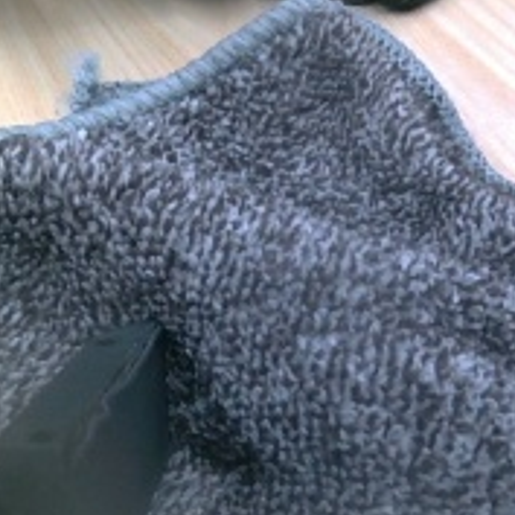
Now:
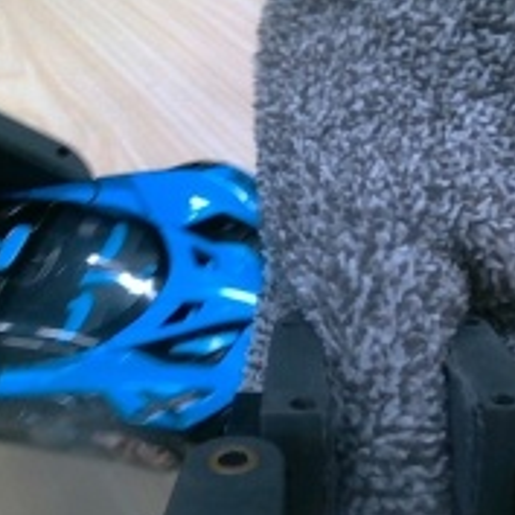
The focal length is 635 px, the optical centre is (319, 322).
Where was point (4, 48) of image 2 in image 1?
out of view
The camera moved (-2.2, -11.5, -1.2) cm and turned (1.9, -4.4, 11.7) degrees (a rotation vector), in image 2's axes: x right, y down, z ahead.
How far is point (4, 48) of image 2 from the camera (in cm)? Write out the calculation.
In image 1: out of view, so can't triangulate
Depth ~ 38.6 cm
